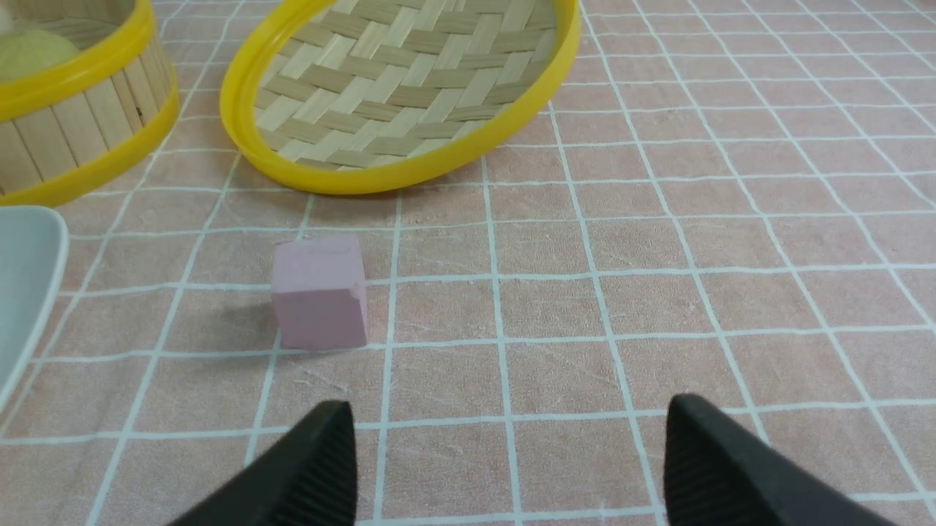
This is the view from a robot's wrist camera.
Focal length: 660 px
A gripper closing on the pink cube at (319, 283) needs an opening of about 1.4 inches.
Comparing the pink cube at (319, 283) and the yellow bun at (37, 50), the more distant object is the yellow bun.
